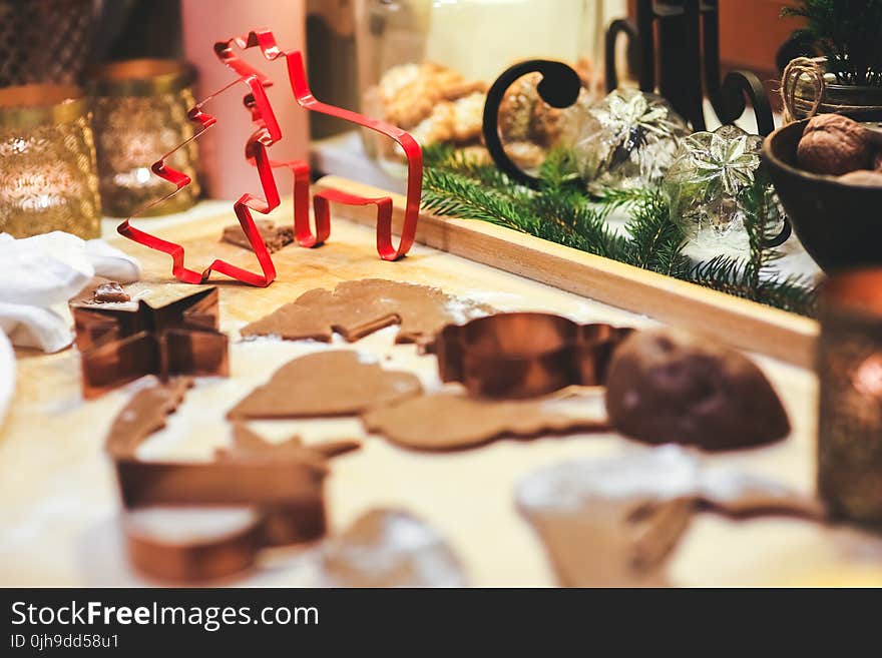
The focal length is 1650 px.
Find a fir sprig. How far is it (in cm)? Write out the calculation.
Pixel: (594, 230)
Edges: (426, 170), (811, 287)
Size in pixels = sqrt((811 - 426)^2 + (287 - 170)^2) = 402 px
Physical size ≈ 21.0 cm
Depth = focal length * physical size / size in pixels = 1650 * 21.0 / 402 = 86.2 cm
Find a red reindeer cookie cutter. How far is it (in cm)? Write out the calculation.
Pixel: (298, 171)
Edges: (153, 165), (421, 180)
Size in pixels = sqrt((421 - 153)^2 + (180 - 165)^2) = 268 px
Physical size ≈ 13.8 cm
Depth = focal length * physical size / size in pixels = 1650 * 13.8 / 268 = 85.0 cm
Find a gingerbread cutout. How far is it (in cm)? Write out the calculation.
Pixel: (367, 312)
Edges: (243, 329), (491, 308)
Size in pixels = sqrt((491 - 243)^2 + (329 - 308)^2) = 249 px
Physical size ≈ 11.9 cm
Depth = focal length * physical size / size in pixels = 1650 * 11.9 / 249 = 78.9 cm
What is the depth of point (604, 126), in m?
0.906
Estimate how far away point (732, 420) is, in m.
0.657
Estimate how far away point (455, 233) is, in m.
0.879
